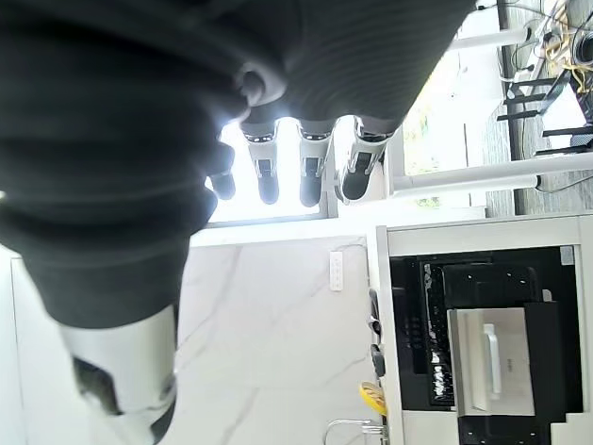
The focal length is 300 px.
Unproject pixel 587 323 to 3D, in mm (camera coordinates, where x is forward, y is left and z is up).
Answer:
(952, -919, -321)

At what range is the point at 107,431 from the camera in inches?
2.81

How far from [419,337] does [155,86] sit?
3.757ft

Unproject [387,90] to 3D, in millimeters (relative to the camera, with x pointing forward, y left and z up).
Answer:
(81, -24, 34)

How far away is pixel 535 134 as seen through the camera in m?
1.298

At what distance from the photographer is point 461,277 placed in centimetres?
78.4

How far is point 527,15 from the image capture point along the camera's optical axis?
130.5 cm

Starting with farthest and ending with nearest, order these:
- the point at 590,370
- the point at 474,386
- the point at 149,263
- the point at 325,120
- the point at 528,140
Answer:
the point at 528,140 > the point at 590,370 > the point at 474,386 > the point at 325,120 > the point at 149,263

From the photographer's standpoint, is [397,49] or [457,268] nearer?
[397,49]

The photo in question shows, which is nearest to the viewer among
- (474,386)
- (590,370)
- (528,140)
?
(474,386)

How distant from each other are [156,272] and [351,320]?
160.2 cm

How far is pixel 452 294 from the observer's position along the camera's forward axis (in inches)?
30.83

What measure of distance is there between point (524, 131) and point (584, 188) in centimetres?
43.0

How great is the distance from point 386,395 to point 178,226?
117.4 cm

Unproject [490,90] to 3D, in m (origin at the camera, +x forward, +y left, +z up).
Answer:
(1.504, -0.933, 0.630)

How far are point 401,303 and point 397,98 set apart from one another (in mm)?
1057

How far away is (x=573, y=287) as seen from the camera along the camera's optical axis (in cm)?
96.1

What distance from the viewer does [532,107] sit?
4.193 feet

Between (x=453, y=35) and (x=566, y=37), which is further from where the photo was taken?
(x=566, y=37)

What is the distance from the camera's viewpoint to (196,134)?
6.1 cm

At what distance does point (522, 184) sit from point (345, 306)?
96.2 cm

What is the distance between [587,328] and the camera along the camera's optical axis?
3.120ft

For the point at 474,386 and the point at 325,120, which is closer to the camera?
the point at 325,120
